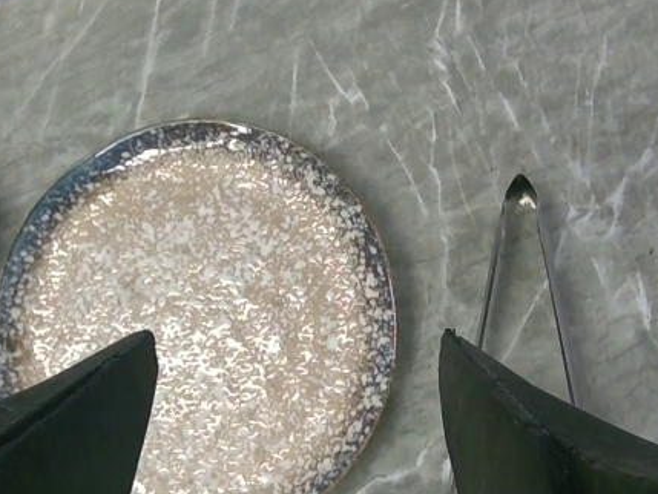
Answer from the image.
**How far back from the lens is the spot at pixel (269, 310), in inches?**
The camera is 14.8 in from the spot at pixel (269, 310).

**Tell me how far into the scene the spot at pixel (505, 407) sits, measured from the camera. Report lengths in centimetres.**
It's 9.6 cm away.

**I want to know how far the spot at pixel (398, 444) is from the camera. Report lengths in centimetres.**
The spot at pixel (398, 444) sits about 35.3 cm away.

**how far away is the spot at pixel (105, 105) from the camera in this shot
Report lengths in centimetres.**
About 43.8 cm from the camera.

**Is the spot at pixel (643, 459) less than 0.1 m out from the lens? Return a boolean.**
True

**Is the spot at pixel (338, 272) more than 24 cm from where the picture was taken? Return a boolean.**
True

